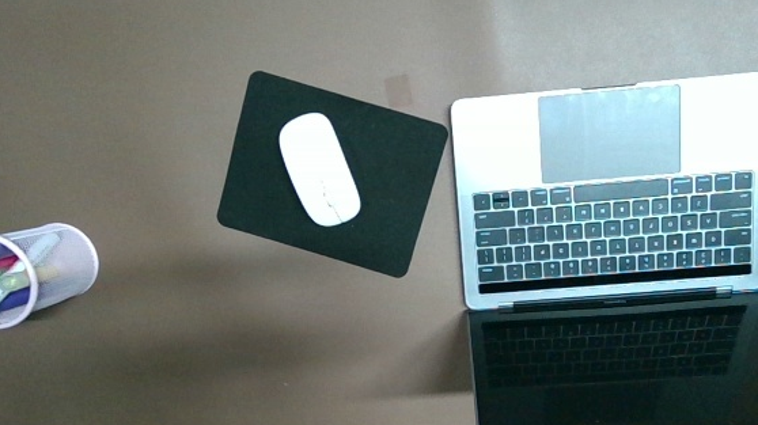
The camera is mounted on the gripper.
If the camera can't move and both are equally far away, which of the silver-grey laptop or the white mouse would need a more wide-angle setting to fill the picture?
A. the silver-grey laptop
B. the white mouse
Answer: A
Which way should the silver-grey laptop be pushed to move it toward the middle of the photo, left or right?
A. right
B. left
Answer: B
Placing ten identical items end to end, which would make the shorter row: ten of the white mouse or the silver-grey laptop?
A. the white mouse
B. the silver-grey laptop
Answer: A
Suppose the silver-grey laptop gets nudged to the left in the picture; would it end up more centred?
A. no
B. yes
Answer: B
